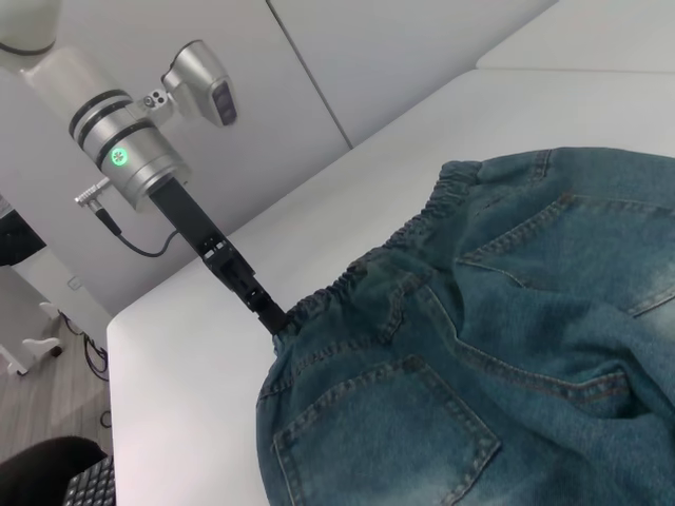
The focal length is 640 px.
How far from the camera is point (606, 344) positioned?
12.66 inches

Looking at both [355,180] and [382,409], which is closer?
[382,409]

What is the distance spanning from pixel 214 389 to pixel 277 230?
0.26m

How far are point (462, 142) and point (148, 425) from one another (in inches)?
16.21

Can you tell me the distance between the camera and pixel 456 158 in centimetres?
65.0

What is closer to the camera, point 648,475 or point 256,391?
point 648,475

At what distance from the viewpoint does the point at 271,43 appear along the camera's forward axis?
2.501 feet

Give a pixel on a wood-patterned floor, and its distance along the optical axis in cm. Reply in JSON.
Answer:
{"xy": [42, 406], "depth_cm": 237.4}

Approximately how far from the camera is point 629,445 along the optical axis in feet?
0.94

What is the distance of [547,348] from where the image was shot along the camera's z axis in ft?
1.16

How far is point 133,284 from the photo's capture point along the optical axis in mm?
824

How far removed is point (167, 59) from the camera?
729 millimetres

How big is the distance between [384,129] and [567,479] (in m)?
0.60

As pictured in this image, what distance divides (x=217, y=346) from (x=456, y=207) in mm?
252

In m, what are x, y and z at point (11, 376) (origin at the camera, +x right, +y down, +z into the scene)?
(-1.452, 0.533, 2.810)

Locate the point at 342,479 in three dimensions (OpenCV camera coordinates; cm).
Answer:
(-0.1, 12.8, 36.7)

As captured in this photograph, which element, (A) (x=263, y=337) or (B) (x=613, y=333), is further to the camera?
(A) (x=263, y=337)

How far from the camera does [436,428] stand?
0.36m
